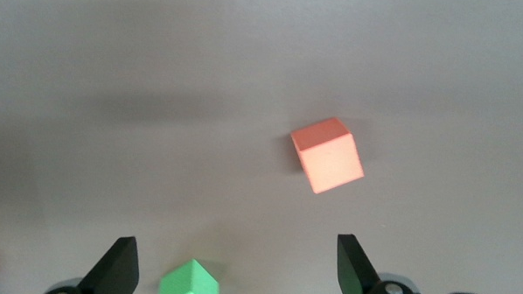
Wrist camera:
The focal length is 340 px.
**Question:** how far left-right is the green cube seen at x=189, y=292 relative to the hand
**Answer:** left by 0.079 metres

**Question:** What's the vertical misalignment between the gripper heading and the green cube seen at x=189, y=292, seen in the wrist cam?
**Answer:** down by 0.198 metres

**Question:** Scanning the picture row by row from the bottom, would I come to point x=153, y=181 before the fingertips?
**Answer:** nope

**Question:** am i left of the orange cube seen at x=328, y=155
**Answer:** yep

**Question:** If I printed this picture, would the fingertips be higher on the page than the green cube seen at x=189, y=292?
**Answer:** yep

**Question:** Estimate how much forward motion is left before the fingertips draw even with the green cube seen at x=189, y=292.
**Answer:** about 0.253 metres

